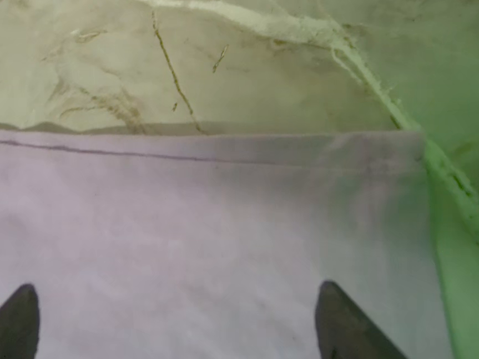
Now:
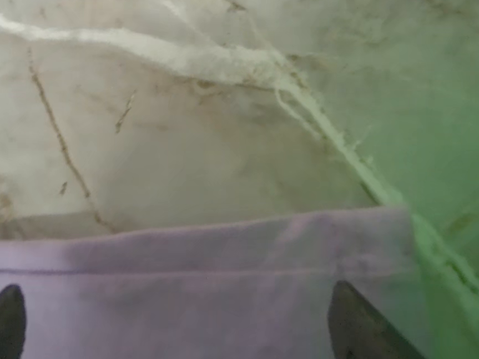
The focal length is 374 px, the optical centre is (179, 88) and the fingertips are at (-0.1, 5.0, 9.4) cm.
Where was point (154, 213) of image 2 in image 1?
[238, 127]
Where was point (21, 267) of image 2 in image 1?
[146, 152]
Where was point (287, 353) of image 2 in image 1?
[326, 219]
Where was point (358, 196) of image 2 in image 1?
[387, 125]
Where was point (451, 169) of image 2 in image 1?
[461, 111]
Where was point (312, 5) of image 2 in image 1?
out of view
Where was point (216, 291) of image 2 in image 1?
[279, 177]
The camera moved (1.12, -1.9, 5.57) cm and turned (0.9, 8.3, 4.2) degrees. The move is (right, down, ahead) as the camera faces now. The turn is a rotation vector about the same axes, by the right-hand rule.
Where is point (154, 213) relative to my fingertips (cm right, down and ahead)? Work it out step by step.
Same point in image 1: (238, 127)
Lens distortion: small
With the camera's turn undone = (238, 127) rotated by (-0.9, -8.3, -4.2) degrees = (186, 130)
Disparity in y = 130 - 213 = -83 px
Pixels from centre = 130 - 88 = 42 px
Depth = (focal length * move down - pixels from centre * move ahead) / disparity = (374 * (-1.9) - 42 * 5.57) / (-83) = (-710.6 - 233.94) / (-83) = -944.54 / (-83) = 11.4 cm
Right of the camera: about -0.7 cm
Down from the camera: about 3.6 cm
From the fingertips = (right, down, depth) - fingertips = (-0.7, 3.6, 11.4) - (-0.1, 5.0, 9.4) = (-0.6, -1.4, 2.0) cm
Is that point where the fingertips would close? no
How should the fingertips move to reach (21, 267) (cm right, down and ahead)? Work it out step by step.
Same point in image 1: (146, 152)
Lens distortion: small
With the camera's turn undone = (146, 152) rotated by (-0.9, -8.3, -4.2) degrees = (95, 164)
Disparity in y = 164 - 267 = -103 px
Pixels from centre = 164 - 88 = 76 px
Depth = (focal length * move down - pixels from centre * move ahead) / disparity = (374 * (-1.9) - 76 * 5.57) / (-103) = (-710.6 - 423.32) / (-103) = -1133.92 / (-103) = 11.0 cm
Right of the camera: about -4.6 cm
Down from the camera: about 4.9 cm
From the fingertips = (right, down, depth) - fingertips = (-4.6, 4.9, 11.0) - (-0.1, 5.0, 9.4) = (-4.5, -0.1, 1.6) cm
Is that point where the fingertips would close? no
